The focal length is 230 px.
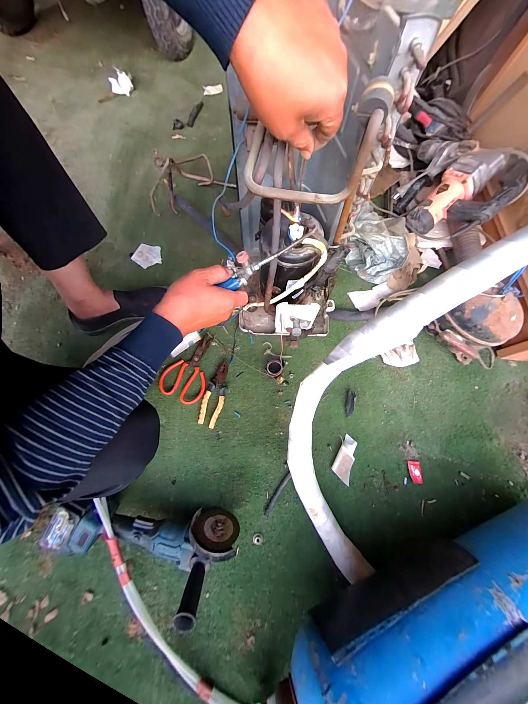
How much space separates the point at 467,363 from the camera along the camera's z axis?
661 millimetres

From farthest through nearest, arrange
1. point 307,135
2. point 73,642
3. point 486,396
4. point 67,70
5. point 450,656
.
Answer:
point 67,70
point 486,396
point 73,642
point 450,656
point 307,135

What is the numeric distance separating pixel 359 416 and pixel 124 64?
199.8cm

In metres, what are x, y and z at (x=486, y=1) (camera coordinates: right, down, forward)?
(0.906, -1.429, 0.945)

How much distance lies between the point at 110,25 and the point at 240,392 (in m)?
2.304

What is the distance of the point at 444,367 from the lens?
674 mm

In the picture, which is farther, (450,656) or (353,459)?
(353,459)

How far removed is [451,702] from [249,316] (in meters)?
0.743

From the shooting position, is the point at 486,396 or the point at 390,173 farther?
the point at 390,173

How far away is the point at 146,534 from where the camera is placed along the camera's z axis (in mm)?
469

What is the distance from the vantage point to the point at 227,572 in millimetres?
508

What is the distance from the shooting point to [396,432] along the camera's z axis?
0.613 m

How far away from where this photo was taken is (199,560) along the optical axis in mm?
437

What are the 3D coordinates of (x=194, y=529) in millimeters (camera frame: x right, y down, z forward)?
(-140, 358, 468)

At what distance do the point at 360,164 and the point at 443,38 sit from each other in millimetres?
1471

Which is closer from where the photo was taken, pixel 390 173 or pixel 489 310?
pixel 489 310

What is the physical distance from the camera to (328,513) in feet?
1.630

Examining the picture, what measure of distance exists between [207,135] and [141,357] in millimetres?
1218

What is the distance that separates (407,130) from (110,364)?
122.9 cm

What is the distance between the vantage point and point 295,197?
0.305 metres

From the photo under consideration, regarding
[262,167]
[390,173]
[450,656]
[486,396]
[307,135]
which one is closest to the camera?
[307,135]

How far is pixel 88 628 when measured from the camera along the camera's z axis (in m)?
0.475

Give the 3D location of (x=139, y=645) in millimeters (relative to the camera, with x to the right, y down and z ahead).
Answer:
(-252, 594, 469)
